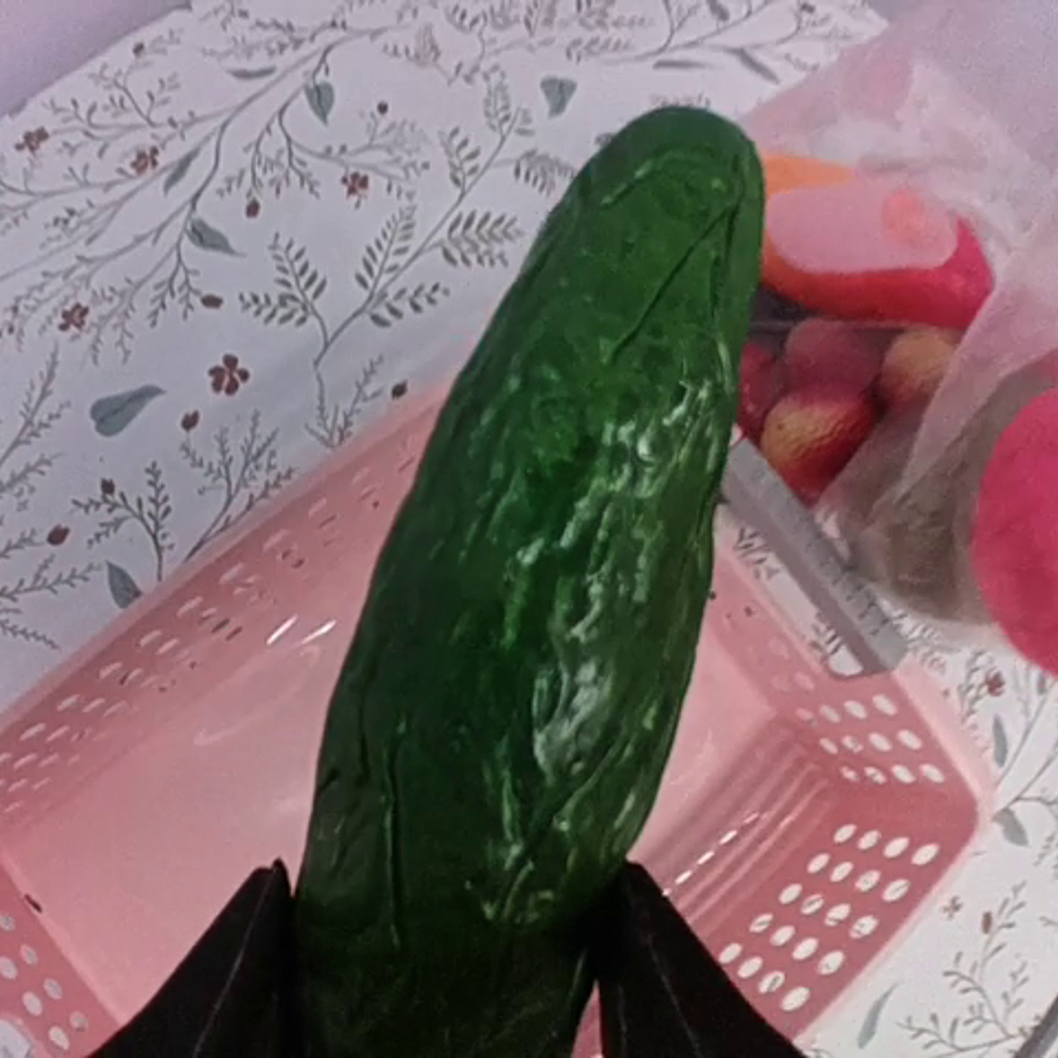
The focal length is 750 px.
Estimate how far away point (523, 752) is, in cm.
7.3
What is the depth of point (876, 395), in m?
0.195
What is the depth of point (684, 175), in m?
0.085
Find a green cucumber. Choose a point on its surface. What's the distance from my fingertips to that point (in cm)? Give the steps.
Where the fingertips would meet: at (445, 899), depth ~ 9.4 cm
Green cucumber: at (516, 677), depth ~ 7.4 cm
Ahead = object depth - fingertip depth = 7.4 - 9.4 = -2.0 cm
Right of the fingertips ~ 0.7 cm
Down from the fingertips ~ -3.6 cm
Straight-line distance = sqrt(ahead**2 + right**2 + down**2) = sqrt((-2.0)**2 + 0.7**2 + (-3.6)**2) = 4.2 cm
